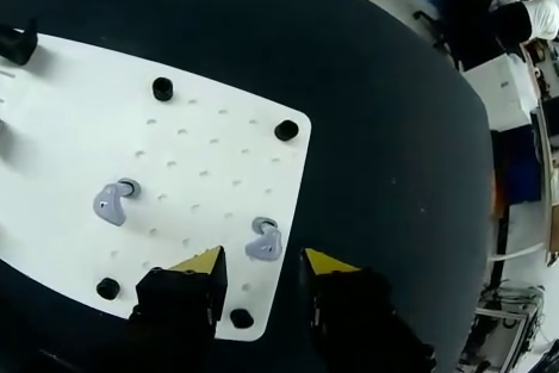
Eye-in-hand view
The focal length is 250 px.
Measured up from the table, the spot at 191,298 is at 7.1 cm.
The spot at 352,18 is 0.0 cm above the table.
